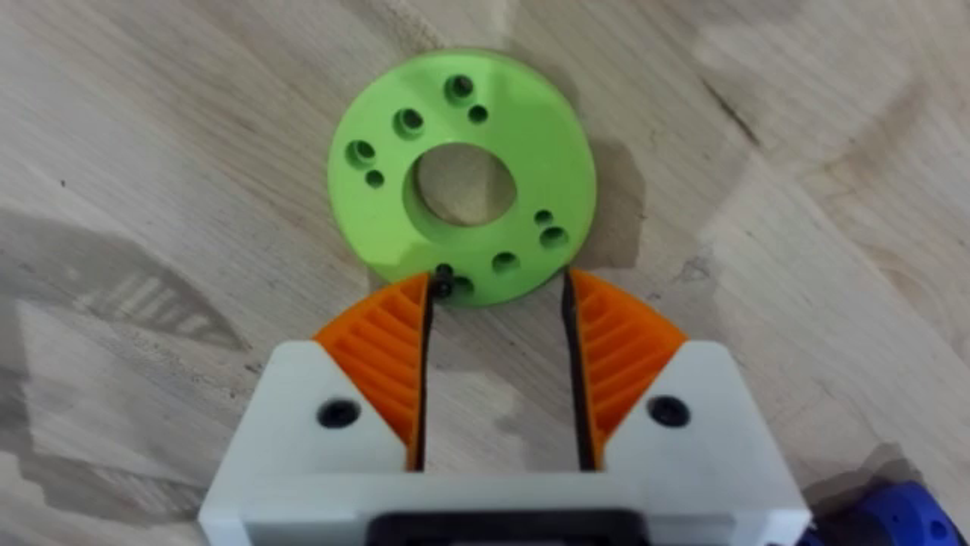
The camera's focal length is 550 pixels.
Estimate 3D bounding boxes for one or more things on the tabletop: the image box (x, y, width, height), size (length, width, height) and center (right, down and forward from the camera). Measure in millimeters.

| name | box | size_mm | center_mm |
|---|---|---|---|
| green plastic ring | [327, 50, 269, 256] | [84, 81, 20] | [-6, -32, 185] |

